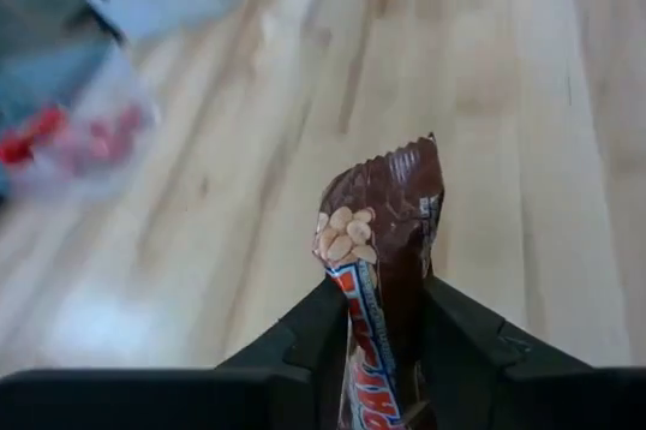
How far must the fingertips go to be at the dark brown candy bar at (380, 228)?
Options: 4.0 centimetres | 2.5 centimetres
2.5 centimetres
